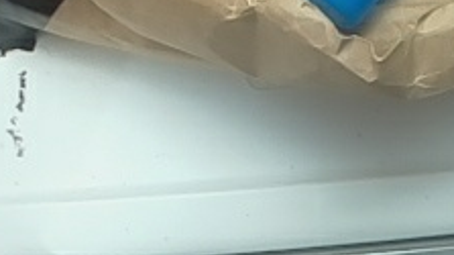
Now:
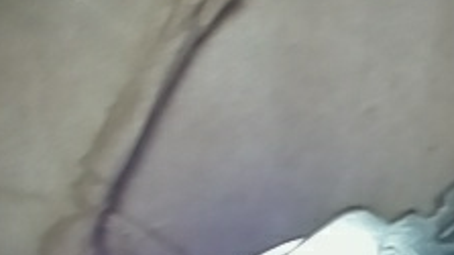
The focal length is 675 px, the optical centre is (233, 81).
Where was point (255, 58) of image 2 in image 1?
out of view
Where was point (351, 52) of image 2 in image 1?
out of view
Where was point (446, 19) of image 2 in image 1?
out of view
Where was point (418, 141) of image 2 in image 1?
out of view
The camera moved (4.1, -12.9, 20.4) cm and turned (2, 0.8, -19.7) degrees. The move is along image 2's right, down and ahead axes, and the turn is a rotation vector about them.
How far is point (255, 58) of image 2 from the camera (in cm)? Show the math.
In image 1: out of view, so can't triangulate
Estimated depth ≈ 9.3 cm
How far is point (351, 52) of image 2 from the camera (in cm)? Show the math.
In image 1: out of view, so can't triangulate
Estimated depth ≈ 9.4 cm
